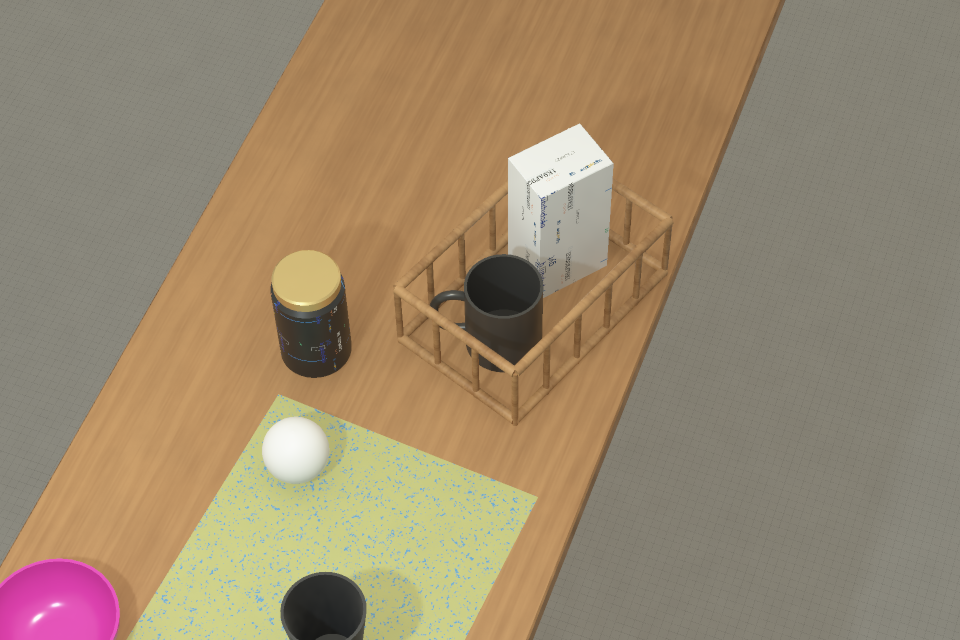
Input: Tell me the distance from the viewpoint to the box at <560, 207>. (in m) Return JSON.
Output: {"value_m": 2.02}
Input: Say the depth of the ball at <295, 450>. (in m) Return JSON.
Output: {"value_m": 1.96}
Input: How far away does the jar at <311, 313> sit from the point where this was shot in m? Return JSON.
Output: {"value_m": 1.98}
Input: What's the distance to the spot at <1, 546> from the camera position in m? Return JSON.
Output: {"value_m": 2.88}
